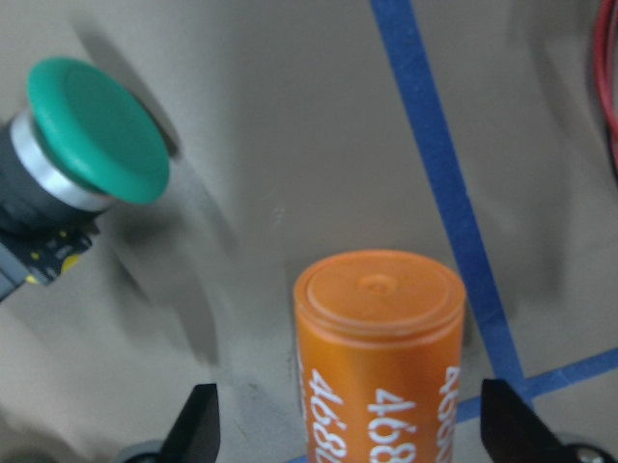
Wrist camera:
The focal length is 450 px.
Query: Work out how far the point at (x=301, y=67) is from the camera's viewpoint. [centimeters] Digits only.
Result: 12.4
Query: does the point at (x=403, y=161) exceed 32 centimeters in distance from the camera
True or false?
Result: False
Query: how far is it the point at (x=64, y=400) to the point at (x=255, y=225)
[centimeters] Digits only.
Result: 10.0
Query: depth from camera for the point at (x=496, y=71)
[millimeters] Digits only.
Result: 127
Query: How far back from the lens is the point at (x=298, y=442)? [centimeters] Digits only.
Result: 17.6
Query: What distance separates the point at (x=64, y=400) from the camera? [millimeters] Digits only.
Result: 164
